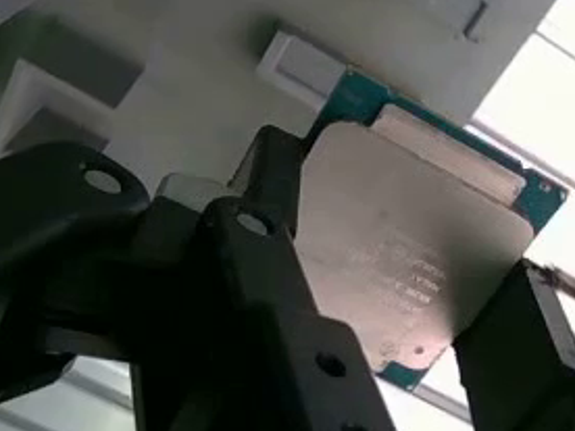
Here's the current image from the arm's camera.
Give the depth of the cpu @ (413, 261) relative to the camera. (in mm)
145 millimetres

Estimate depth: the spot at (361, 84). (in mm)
134 millimetres

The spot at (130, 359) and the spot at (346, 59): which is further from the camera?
The spot at (346, 59)

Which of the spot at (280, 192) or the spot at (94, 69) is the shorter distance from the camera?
The spot at (280, 192)

